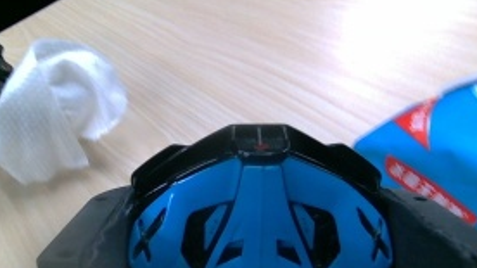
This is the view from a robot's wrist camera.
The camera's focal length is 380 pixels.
Operator: If you number the objects in this photo along a horizontal line so that the blue helmet gets a smaller number than the wipe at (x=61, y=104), do you start counting from the right or left?
Robot: Right
Operator: Sliding the wipe straight sideways in the image until it meets the blue helmet, which direction would it travel: left or right?
Robot: Right
Operator: If a banner gradually covered the image from the bottom up, which of the blue helmet or the wipe would be hidden first?
Robot: The blue helmet
Operator: With fake shallow focus locked on the nearest part of the scene, which of the wipe or the blue helmet would look crisper?
Robot: The blue helmet
Operator: With one ping from a sonar on the camera, would it pick up the echo off the blue helmet after the one off the wipe?
Robot: No
Operator: Which has less clearance from the photo's bottom edge, the wipe or the blue helmet?
Robot: The blue helmet
